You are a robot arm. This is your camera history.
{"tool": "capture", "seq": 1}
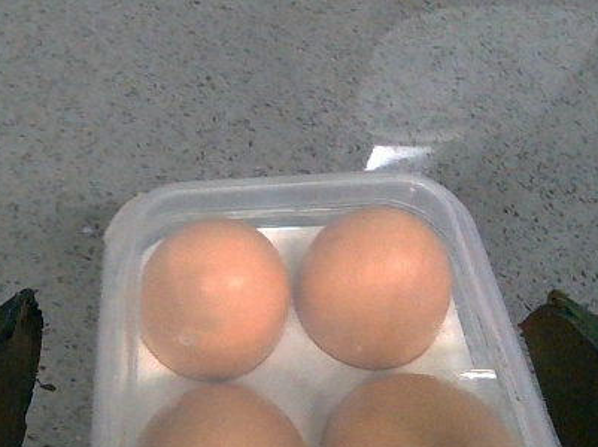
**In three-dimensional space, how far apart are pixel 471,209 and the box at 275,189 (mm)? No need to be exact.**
115 mm

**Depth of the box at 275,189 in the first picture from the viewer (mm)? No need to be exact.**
155 mm

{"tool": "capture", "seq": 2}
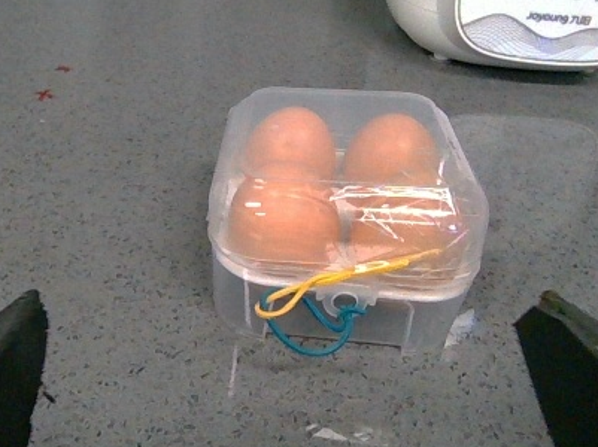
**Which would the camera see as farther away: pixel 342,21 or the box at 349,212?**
pixel 342,21

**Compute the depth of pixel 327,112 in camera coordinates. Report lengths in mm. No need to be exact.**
268 mm

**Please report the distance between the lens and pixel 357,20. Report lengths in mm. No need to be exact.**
588 mm

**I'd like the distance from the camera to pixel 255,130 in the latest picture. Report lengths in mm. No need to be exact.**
258 mm

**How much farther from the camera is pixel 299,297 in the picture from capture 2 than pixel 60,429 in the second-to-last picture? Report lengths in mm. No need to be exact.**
29 mm

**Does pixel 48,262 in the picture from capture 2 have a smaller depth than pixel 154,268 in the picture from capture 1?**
no

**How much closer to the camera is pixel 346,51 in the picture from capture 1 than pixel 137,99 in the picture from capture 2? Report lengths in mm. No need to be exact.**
103 mm

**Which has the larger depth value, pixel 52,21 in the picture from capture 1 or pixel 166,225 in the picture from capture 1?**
pixel 52,21 in the picture from capture 1

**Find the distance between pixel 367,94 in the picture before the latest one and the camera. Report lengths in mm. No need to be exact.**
273 mm

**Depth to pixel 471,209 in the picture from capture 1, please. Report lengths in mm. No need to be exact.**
243 mm

